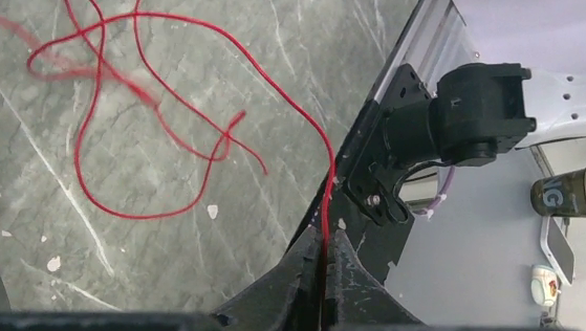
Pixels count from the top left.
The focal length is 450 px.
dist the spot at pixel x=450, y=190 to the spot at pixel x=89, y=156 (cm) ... 43
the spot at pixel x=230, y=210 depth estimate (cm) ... 35
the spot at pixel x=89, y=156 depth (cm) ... 29
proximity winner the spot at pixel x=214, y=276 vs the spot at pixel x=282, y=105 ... spot at pixel x=214, y=276
